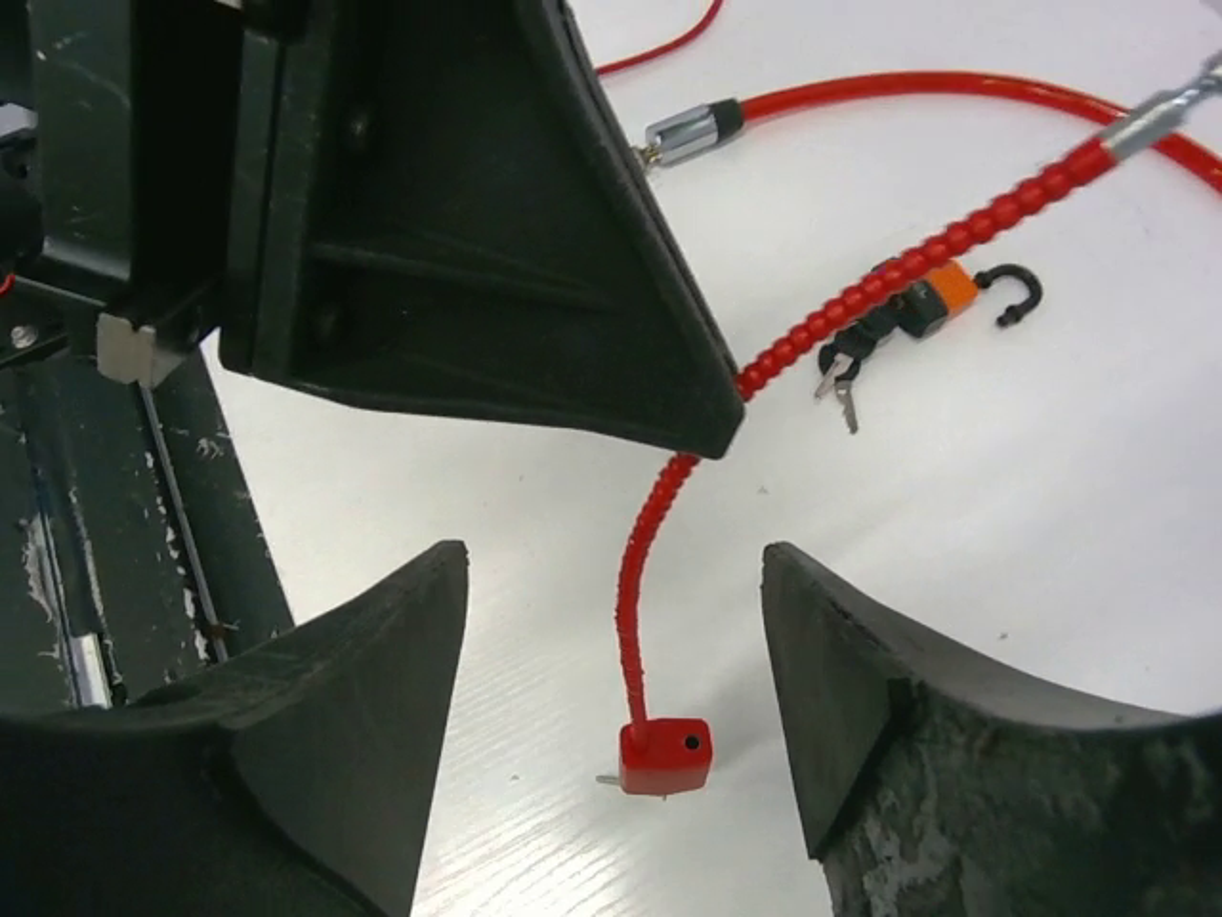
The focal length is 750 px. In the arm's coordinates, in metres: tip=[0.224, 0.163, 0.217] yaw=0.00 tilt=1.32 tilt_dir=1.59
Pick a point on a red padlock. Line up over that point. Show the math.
Red padlock: at (663, 755)
Spot straight below the gripper: (652, 710)
Gap right in the picture: about 0.007 m
Gap up in the picture: about -0.026 m
Picture right, in the arm's axes = (cos(yaw), sin(yaw)) = (cos(0.00), sin(0.00)) = (1.000, 0.000)
Picture up, in the arm's axes = (-sin(yaw), cos(yaw)) = (0.000, 1.000)
Move = gap right * picture right + gap up * picture up = 0.007 * (1.000, 0.000) + (-0.026) * (0.000, 1.000) = (0.007, -0.026) m
Goal = tip + move = (0.224, 0.163) + (0.007, -0.026) = (0.231, 0.137) m
Distance to move = sqrt(0.007^2 + (-0.026)^2) = 0.027 m
Lined up already (within 0.02 m)? 0.027 >= 0.02, so no
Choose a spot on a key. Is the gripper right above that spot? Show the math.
Key: at (842, 386)
Spot straight below the gripper: (652, 710)
Gap right in the picture: about 0.105 m
Gap up in the picture: about 0.164 m
Picture right, in the arm's axes = (cos(yaw), sin(yaw)) = (cos(0.00), sin(0.00)) = (1.000, 0.000)
Picture up, in the arm's axes = (-sin(yaw), cos(yaw)) = (0.000, 1.000)
Move = gap right * picture right + gap up * picture up = 0.105 * (1.000, 0.000) + 0.164 * (0.000, 1.000) = (0.105, 0.164) m
Goal = tip + move = (0.224, 0.163) + (0.105, 0.164) = (0.329, 0.327) m
Distance to move = sqrt(0.105^2 + 0.164^2) = 0.195 m
Lined up (within 0.02 m)? 0.195 >= 0.02, so no
